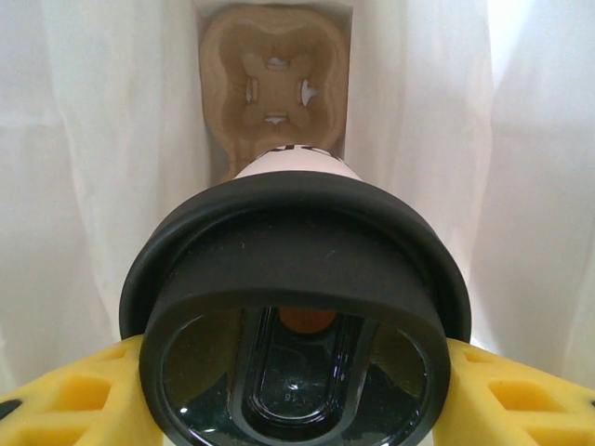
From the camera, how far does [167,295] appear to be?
0.218 ft

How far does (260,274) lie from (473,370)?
0.049 meters

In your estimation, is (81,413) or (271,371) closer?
(81,413)

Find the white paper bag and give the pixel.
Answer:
(102, 167)

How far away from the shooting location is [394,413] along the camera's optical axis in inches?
3.24

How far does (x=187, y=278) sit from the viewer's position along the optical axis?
67 millimetres

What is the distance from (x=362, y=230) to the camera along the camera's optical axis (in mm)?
75

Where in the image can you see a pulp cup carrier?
(275, 84)

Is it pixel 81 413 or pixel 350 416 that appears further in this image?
pixel 350 416

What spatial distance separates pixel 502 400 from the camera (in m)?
0.070

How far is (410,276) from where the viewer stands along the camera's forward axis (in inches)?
2.91

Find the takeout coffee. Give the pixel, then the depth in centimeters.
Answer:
(293, 279), 6.2 centimeters

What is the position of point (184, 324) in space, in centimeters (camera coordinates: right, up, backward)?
(-2.1, -1.9, -6.5)

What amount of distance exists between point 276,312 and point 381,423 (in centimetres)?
3.8

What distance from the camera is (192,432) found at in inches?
3.19

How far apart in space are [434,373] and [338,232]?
0.114 feet

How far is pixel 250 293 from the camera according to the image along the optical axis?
61 millimetres

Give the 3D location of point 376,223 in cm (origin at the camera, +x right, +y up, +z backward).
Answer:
(1.6, -0.1, -7.6)
